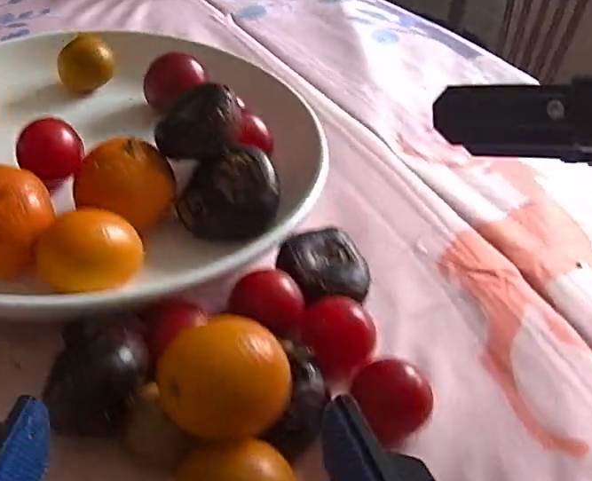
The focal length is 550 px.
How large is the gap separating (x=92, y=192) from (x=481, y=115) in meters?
0.153

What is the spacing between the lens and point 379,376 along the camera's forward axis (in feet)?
0.611

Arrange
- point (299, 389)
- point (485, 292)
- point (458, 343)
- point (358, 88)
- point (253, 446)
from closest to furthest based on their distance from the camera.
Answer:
point (253, 446) → point (299, 389) → point (458, 343) → point (485, 292) → point (358, 88)

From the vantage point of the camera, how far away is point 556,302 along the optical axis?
26.1cm

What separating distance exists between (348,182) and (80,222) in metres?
0.164

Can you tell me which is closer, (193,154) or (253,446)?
(253,446)

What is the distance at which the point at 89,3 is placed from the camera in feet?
1.634

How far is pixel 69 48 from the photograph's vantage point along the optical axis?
309 millimetres

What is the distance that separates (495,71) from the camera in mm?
478

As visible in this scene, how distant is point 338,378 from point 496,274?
11.8 centimetres

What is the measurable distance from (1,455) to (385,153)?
11.55 inches

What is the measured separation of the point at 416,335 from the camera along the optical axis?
231 millimetres

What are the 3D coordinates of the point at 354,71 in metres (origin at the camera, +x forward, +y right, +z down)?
(0.428, 0.051, -0.136)

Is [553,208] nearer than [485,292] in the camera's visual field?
No

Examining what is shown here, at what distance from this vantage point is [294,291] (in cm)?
20.8

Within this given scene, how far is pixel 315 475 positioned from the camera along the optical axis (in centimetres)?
17.3

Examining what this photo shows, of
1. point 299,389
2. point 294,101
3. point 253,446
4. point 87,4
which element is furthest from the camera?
point 87,4

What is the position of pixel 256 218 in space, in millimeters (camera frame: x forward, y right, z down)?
(234, -17, -9)

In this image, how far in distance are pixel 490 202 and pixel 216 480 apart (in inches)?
9.81

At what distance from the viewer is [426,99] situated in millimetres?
416

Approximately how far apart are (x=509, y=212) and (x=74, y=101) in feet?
0.918

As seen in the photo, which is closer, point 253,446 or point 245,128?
point 253,446

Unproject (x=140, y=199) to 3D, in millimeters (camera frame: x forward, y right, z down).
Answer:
(221, -64, -18)
